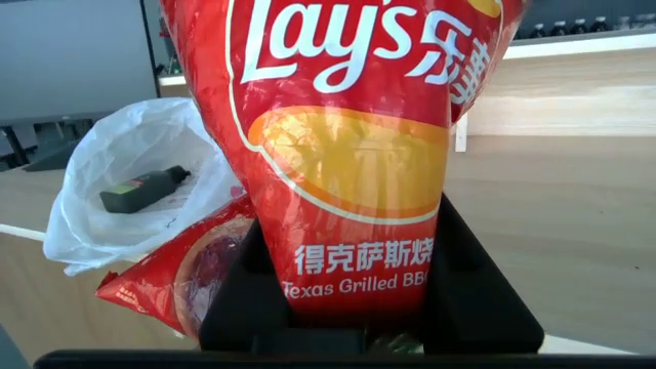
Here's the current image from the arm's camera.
Of pixel column 87, row 175 and pixel column 153, row 290, which has the smaller depth? Answer: pixel column 153, row 290
What depth would a depth sensor at the camera report for pixel column 110, row 174, in mm? Roughly is fine. Answer: 531 millimeters
Is pixel column 90, row 154 or pixel column 187, row 244 the nearer one? Answer: pixel column 187, row 244
What's the depth to pixel column 199, row 237, in mm? Roughly is fine. Answer: 99 millimeters
Please compute the straight-line distance between pixel column 110, row 174 and pixel column 153, row 290. Report lengths in mm. Roughly is fine. Answer: 529 millimeters
Determine the distance from pixel column 187, row 244 to pixel column 199, row 237. Report lengths in mm. Roughly is fine. Answer: 4 millimeters
